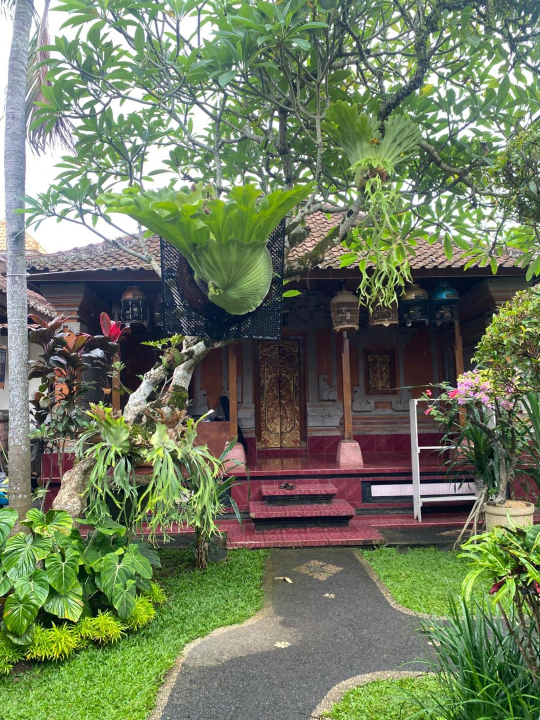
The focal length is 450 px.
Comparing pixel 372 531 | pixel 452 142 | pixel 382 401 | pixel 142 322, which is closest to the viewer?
pixel 452 142

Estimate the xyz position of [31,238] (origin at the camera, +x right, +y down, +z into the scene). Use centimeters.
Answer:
(-661, -335, 1245)

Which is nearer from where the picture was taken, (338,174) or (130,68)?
(130,68)

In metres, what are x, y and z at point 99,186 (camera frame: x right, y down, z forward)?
(-1.23, -1.26, 3.25)

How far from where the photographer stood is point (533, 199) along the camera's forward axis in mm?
2068

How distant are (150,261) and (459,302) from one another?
5867mm

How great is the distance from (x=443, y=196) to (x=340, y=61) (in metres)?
1.39

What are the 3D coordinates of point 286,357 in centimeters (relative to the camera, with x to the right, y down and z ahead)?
(32, -5, 849)

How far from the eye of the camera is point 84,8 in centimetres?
258

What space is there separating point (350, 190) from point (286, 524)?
3596mm

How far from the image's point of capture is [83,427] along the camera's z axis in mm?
3533

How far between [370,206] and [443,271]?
411 cm

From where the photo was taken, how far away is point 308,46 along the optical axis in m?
2.36

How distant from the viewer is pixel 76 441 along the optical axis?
127 inches

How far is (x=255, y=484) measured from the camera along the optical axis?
5.89 meters

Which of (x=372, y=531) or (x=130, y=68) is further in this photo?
(x=372, y=531)

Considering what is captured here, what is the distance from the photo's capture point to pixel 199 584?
3.58 meters

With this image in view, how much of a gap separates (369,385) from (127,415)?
5914 mm

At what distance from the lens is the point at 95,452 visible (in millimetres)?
2908

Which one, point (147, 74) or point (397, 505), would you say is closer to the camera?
point (147, 74)

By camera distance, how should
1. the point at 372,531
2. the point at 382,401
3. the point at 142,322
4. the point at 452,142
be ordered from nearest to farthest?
the point at 452,142 → the point at 372,531 → the point at 142,322 → the point at 382,401

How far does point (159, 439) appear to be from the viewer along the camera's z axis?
2889mm

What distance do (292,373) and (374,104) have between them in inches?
223
